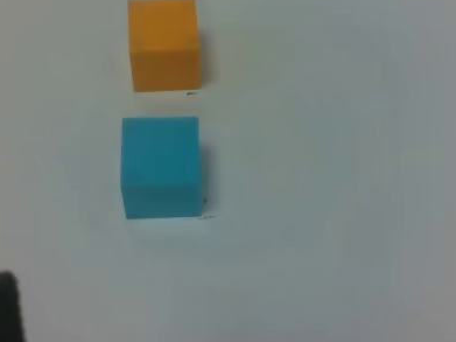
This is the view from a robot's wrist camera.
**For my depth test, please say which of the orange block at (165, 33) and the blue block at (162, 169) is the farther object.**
The orange block

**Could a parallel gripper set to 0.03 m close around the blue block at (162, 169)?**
Nope

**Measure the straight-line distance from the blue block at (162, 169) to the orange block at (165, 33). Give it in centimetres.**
9.4 cm

